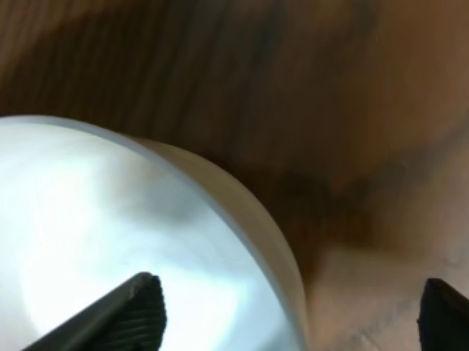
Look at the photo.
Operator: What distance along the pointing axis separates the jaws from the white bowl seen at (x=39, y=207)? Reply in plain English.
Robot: It's 1.7 inches.
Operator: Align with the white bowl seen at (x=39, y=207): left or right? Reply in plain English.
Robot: Left!
